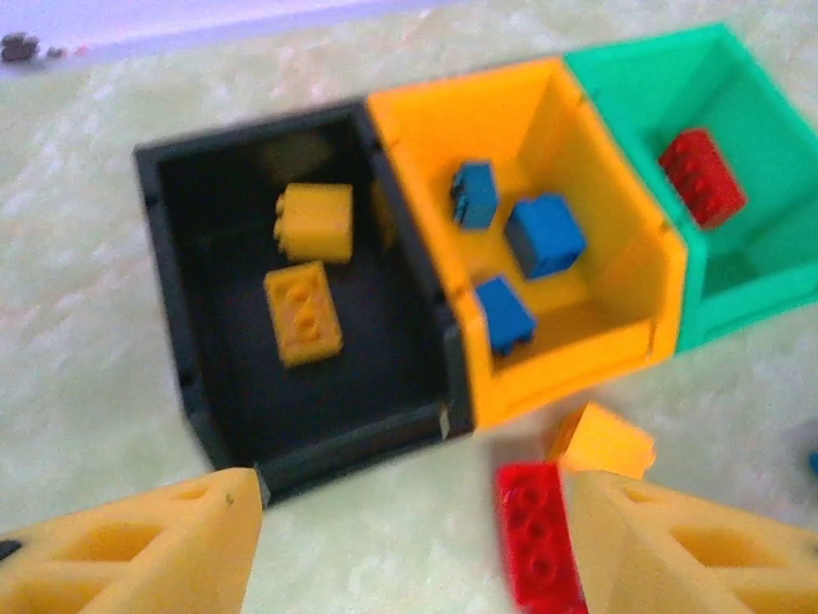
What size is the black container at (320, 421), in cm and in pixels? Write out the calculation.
True span ~ 17.9 cm
Opposite edges: (270, 121), (343, 472)
Span in the image = sqrt((343 - 270)**2 + (472 - 121)**2) = 359 px
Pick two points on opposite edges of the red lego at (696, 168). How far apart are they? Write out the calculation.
True span ~ 6.4 cm
Opposite edges: (677, 137), (727, 218)
Span in the image = sqrt((727 - 677)**2 + (218 - 137)**2) = 95 px
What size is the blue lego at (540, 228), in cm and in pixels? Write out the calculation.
True span ~ 4.8 cm
Opposite edges: (527, 200), (561, 270)
Span in the image = sqrt((561 - 527)**2 + (270 - 200)**2) = 78 px
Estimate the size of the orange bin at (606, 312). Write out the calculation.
True span ~ 18.2 cm
Opposite edges: (490, 70), (596, 381)
Span in the image = sqrt((596 - 490)**2 + (381 - 70)**2) = 329 px
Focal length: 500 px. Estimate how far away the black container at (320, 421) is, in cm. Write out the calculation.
Distance from the camera = focal length * true span / span in the image = 500 * 17.9 / 359 = 24.9 cm
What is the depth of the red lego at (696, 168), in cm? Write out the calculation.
Distance from the camera = focal length * true span / span in the image = 500 * 6.4 / 95 = 33.7 cm
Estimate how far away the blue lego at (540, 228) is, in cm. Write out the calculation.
Distance from the camera = focal length * true span / span in the image = 500 * 4.8 / 78 = 30.8 cm
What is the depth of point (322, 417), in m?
0.275
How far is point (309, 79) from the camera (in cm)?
37.4
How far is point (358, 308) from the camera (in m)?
0.302
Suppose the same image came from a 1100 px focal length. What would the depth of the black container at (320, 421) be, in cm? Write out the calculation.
Distance from the camera = focal length * true span / span in the image = 1100 * 17.9 / 359 = 54.8 cm
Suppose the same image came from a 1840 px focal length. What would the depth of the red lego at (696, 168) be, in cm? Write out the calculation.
Distance from the camera = focal length * true span / span in the image = 1840 * 6.4 / 95 = 124.0 cm
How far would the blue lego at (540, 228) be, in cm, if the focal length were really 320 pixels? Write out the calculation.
Distance from the camera = focal length * true span / span in the image = 320 * 4.8 / 78 = 19.7 cm
